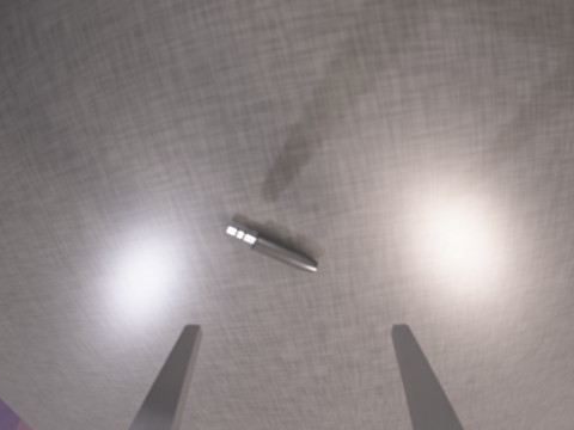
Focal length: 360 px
dist the plug at (276, 250) to point (553, 135)? Reply in plain English. Answer: Best guess: 6 inches.
Between point (458, 102) and point (322, 231), what's the distance? Reply in plain English. Answer: Best guess: 3 inches.
Guess how far point (322, 231) is from the lens. Reply in plain English. Answer: Roughly 6 inches from the viewpoint.
Point (380, 308) further away than the plug at (276, 250)? Answer: yes
Please tell me the depth of point (377, 200) as seen from the camera. Reply in plain English. Answer: Around 6 inches.
how far away is point (458, 102) from the camera in this shot
Reply in plain English. Answer: 5 inches.
